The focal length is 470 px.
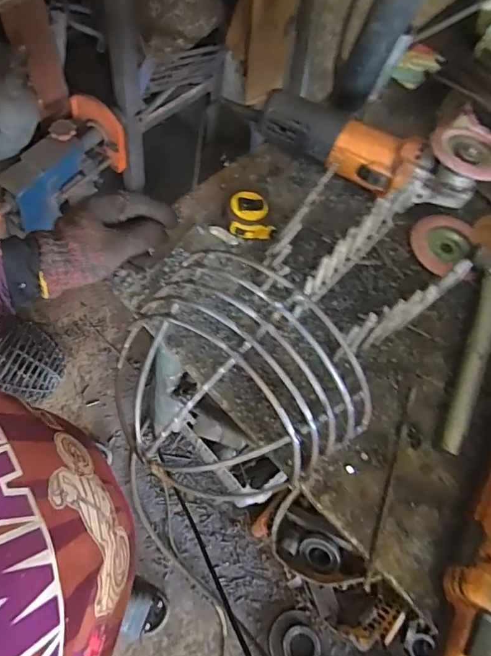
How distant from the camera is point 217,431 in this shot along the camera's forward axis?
3.861 feet

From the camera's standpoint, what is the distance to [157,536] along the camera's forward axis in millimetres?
1209

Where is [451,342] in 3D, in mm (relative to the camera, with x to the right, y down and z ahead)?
(219, 13, 558)

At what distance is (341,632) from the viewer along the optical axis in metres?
1.144

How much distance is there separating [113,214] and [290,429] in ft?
0.839

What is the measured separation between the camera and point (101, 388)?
1.335m

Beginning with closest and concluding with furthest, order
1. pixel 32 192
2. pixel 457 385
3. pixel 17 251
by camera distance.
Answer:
pixel 17 251, pixel 457 385, pixel 32 192

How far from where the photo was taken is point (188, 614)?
1150mm

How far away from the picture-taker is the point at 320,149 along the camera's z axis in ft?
1.953

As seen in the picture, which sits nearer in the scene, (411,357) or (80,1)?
(411,357)

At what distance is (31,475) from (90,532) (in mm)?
59

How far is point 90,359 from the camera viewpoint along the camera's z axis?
1.369 m

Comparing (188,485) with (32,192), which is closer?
(32,192)

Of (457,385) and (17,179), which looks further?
(17,179)

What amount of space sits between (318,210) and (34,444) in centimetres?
43.3

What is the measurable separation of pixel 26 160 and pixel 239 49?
604mm

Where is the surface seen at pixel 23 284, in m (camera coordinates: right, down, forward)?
(-0.210, -0.042, 0.412)

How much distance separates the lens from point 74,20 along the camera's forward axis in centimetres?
132.9

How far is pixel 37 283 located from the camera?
0.420 meters

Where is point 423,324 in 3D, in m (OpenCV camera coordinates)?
(0.192, -0.007, 0.561)

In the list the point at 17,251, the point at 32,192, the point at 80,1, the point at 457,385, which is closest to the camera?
the point at 17,251

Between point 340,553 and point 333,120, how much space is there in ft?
2.988

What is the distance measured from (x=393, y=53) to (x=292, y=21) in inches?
22.60
